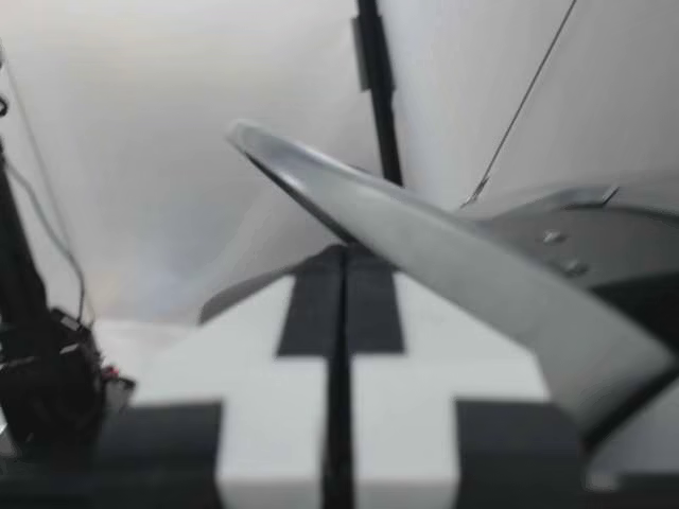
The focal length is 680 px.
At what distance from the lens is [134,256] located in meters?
0.944

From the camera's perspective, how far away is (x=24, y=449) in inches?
22.23

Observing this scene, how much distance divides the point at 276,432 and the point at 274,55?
2.563 ft

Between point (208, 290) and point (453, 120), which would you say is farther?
point (208, 290)

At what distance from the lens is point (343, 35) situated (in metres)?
0.768

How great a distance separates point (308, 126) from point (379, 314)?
0.752 meters

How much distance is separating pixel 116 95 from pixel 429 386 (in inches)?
34.57

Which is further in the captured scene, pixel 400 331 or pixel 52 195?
pixel 52 195

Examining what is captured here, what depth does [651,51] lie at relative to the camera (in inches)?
20.82

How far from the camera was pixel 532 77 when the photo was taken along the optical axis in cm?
62.3

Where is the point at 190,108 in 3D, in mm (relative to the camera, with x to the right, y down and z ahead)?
(-183, -195, 846)

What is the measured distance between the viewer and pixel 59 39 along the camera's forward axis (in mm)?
858

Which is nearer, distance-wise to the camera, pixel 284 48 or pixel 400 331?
pixel 400 331

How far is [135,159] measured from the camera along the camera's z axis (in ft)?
2.922

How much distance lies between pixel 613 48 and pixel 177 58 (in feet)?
1.669

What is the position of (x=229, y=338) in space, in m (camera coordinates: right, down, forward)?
(-0.013, 0.009, 0.080)

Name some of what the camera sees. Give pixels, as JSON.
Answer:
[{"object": "silver handle", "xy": [457, 265]}]

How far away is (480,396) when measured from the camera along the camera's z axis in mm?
68
